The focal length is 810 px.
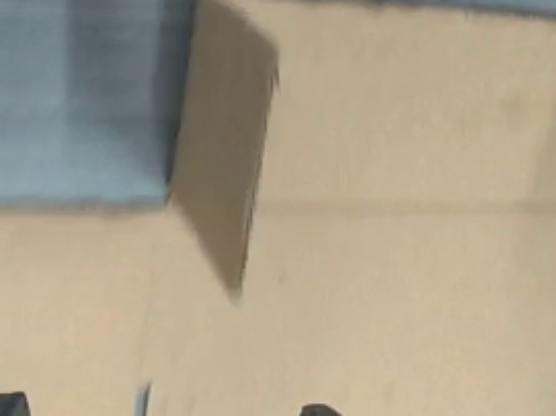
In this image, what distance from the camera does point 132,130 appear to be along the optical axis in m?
0.213

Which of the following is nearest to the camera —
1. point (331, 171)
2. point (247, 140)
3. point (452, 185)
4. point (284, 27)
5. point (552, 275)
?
point (247, 140)

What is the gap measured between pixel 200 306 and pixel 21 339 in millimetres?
54

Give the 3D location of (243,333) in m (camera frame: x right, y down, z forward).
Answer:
(-0.011, 0.040, 0.253)

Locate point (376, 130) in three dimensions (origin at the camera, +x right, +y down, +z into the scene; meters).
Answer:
(0.028, -0.022, 0.244)

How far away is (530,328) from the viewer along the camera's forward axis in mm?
305

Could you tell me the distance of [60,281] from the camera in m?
0.220

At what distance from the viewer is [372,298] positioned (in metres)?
0.269

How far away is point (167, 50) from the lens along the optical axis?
0.685ft

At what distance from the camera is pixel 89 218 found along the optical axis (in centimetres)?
21.7

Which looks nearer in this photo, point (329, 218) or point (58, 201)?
point (58, 201)

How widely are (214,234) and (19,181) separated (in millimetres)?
53

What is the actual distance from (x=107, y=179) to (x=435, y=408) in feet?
0.523

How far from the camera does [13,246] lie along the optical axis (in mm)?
210

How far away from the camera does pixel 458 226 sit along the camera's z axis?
272 mm

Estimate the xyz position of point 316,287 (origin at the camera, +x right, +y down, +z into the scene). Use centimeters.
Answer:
(1.2, 2.6, 25.8)

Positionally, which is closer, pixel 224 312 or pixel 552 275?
pixel 224 312

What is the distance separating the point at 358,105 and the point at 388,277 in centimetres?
6.1

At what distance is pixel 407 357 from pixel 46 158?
0.148 m

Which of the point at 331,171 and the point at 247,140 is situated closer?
the point at 247,140

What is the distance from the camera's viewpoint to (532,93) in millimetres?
262

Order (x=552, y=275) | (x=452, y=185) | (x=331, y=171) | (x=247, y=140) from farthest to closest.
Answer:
(x=552, y=275) → (x=452, y=185) → (x=331, y=171) → (x=247, y=140)

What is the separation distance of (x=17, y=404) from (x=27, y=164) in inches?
3.43
